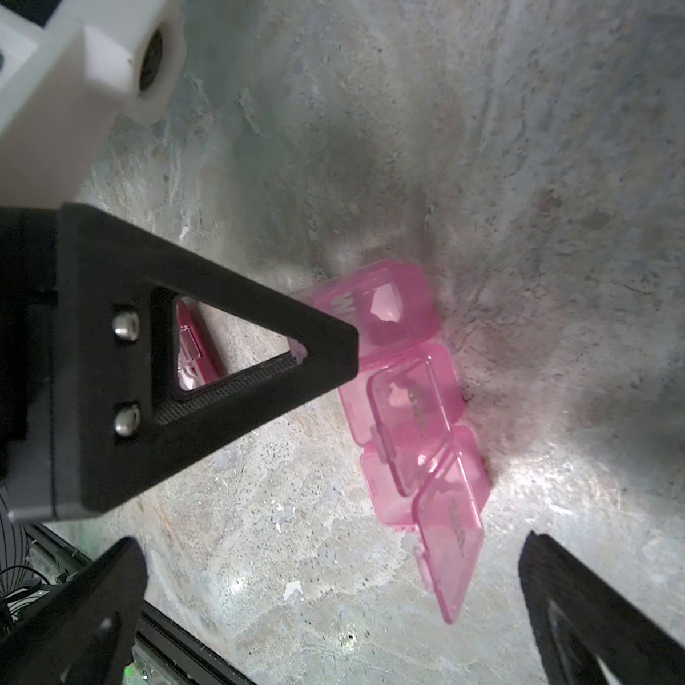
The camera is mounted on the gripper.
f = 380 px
What's the remaining forward stroke to the pink lid near (452, 486)? Answer: 32 millimetres
State whether the pink lid near (452, 486) appears left or right of the gripper. Answer: Right
